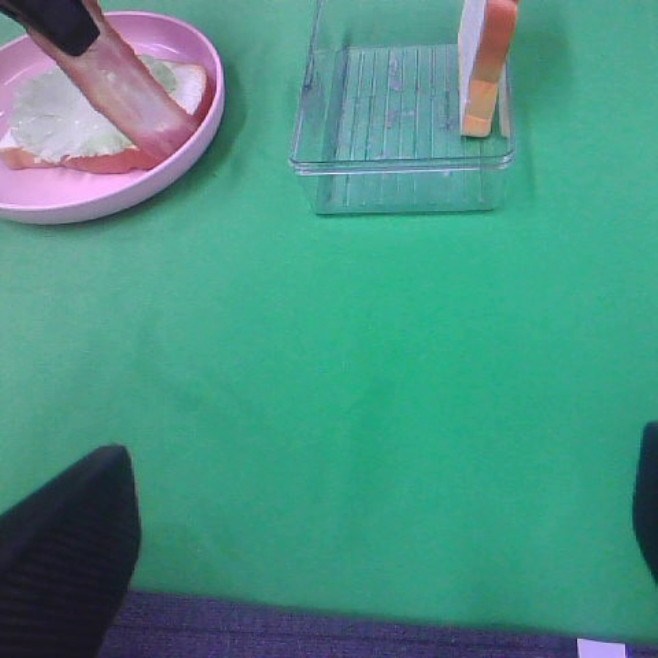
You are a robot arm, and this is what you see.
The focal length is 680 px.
Q1. The gripper needs to line up with the bread located at 487,28; what side-to-side move does that take?
A1. Right 71 millimetres

Q2. Moving forward 100 millimetres along where it's aimed, does the hand stay short of the bread located at 487,28?
A2. Yes

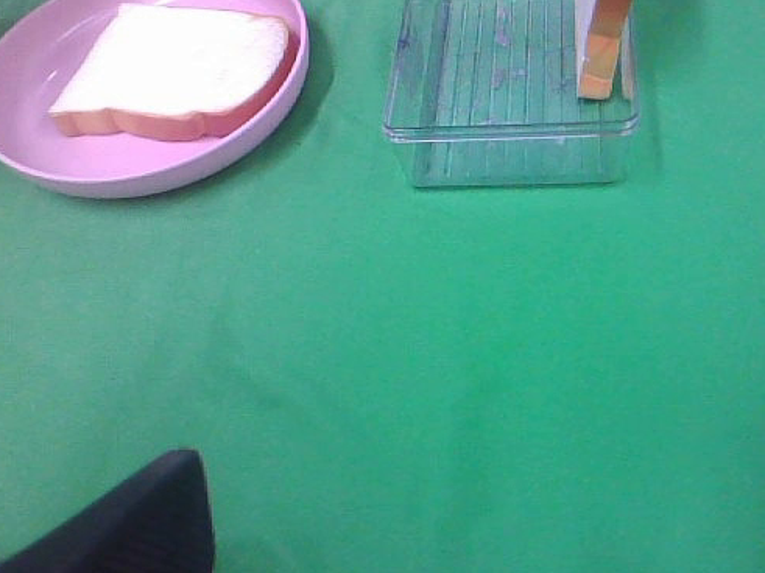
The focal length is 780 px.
Q3. The gripper needs to line up with the bread located at 169,75; what side-to-side move does that take?
A3. Left 174 millimetres

Q4. Moving forward 700 millimetres along where it's aimed, does the hand stay short of the bread located at 169,75?
A4. No

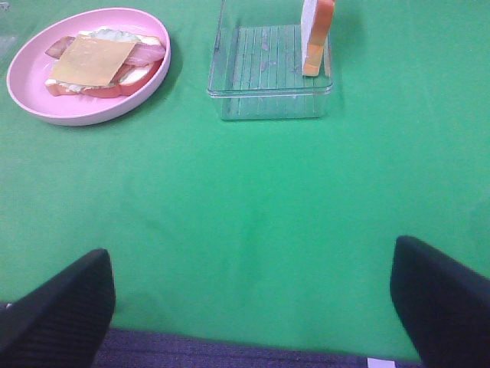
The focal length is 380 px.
Q5. The gripper needs to line up with the bread located at 317,13; what side-to-side move does that take?
A5. Right 79 millimetres

Q6. Moving forward 200 millimetres along where it's aimed, does the hand stay short of the bread located at 317,13?
A6. Yes

